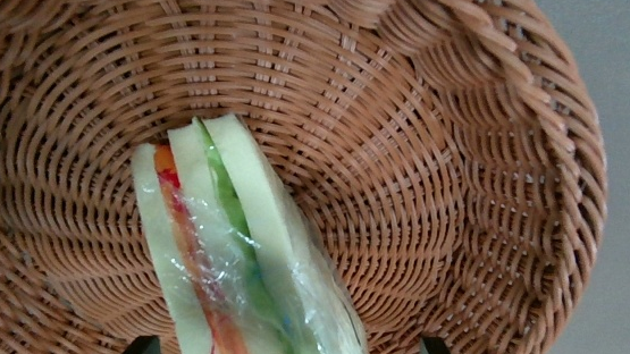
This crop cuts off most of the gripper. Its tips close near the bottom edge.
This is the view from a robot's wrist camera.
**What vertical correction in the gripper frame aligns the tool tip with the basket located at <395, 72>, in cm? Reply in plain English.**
The up/down offset of the basket located at <395, 72> from the tool axis, in gripper coordinates, is 10.0 centimeters up.

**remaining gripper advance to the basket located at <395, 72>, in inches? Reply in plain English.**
The axial distance from the jaws to the basket located at <395, 72> is 0.9 inches.

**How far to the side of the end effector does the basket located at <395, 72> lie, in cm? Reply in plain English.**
Centering the tool tip on the basket located at <395, 72> calls for a sideways translation of 3.9 centimeters right.

